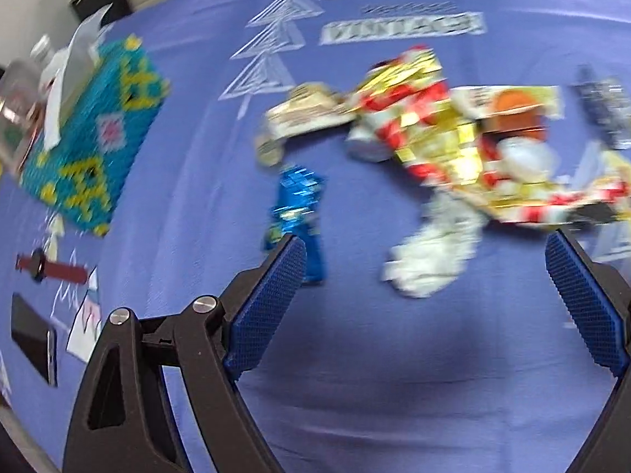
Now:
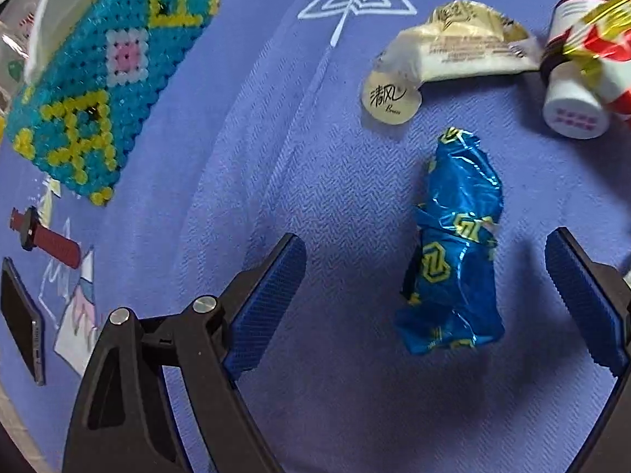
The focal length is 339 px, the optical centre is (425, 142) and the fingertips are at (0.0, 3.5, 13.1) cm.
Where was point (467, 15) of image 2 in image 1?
[306, 94]
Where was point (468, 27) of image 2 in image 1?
[306, 101]
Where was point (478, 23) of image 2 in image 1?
[314, 97]
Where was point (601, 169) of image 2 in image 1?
[397, 179]
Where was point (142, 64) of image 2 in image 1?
[121, 136]
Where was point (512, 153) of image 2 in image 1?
[339, 175]
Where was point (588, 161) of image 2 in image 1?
[388, 175]
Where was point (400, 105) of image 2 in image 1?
[274, 153]
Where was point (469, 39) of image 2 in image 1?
[305, 110]
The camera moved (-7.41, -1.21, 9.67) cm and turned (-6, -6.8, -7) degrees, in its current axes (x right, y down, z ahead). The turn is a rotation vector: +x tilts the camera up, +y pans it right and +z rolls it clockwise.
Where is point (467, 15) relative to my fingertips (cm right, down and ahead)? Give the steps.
Match in image 1: (306, 94)
Lens distortion: too large to triangulate
Depth ≈ 15.2 cm
Right of the camera ≈ 2.0 cm
Down from the camera ≈ -6.0 cm
From the fingertips = (right, down, depth) − fingertips = (2.0, -6.0, 15.2) − (0.0, 3.5, 13.1) = (2.0, -9.5, 2.1) cm
Between the fingers? no
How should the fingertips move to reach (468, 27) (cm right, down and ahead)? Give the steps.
Match in image 1: (306, 101)
Lens distortion: too large to triangulate
Depth ≈ 14.6 cm
Right of the camera ≈ 1.9 cm
Down from the camera ≈ -5.2 cm
From the fingertips = (right, down, depth) − fingertips = (1.9, -5.2, 14.6) − (0.0, 3.5, 13.1) = (1.9, -8.7, 1.5) cm
Between the fingers? no
